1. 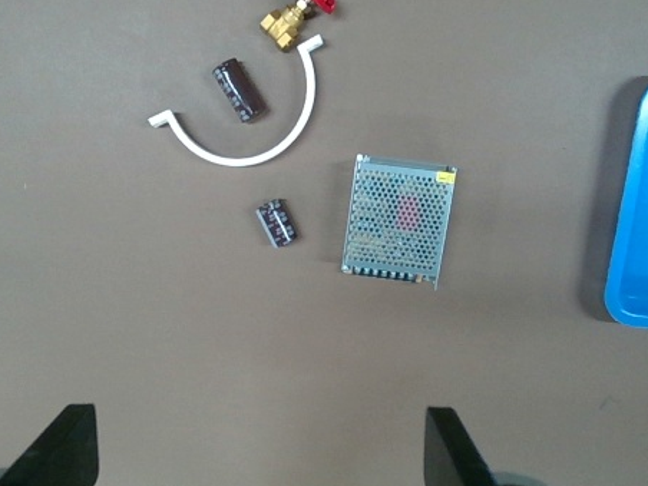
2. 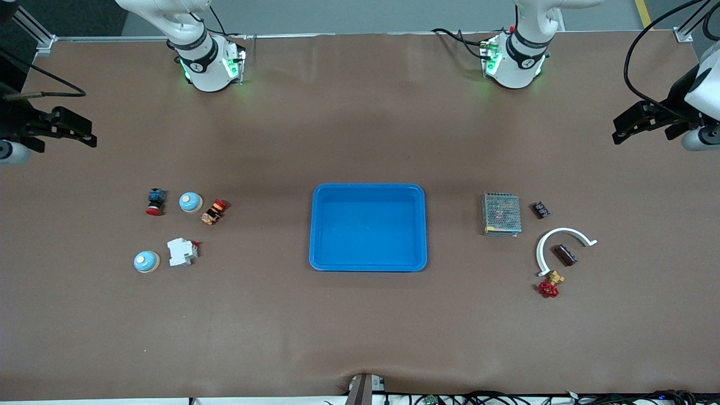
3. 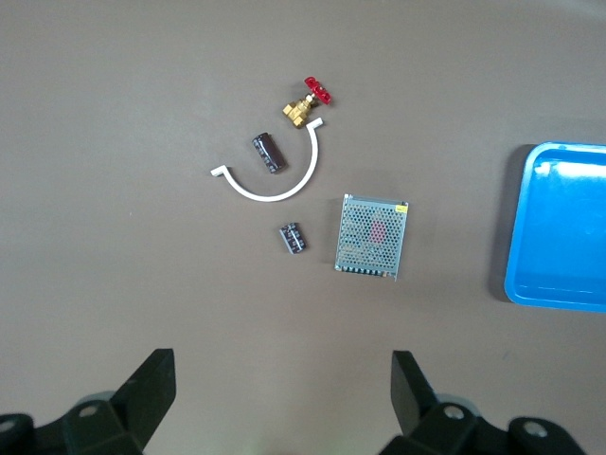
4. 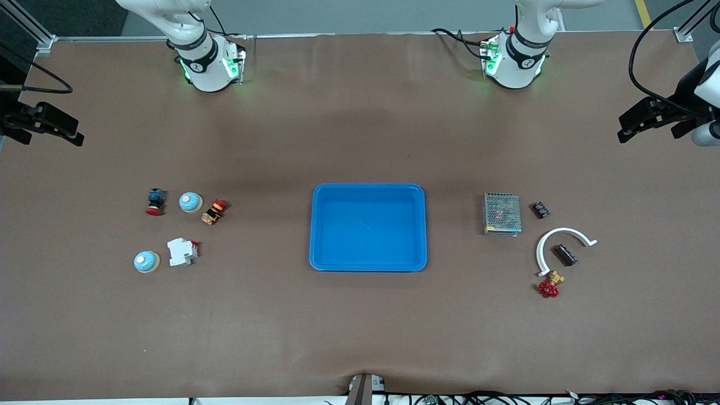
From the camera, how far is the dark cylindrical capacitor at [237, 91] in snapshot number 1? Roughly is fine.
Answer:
557 millimetres
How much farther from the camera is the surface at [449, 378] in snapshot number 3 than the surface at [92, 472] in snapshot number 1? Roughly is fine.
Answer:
507 millimetres
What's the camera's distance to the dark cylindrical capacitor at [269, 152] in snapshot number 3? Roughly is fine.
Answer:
584 millimetres
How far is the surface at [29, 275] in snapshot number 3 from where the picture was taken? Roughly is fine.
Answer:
661 millimetres
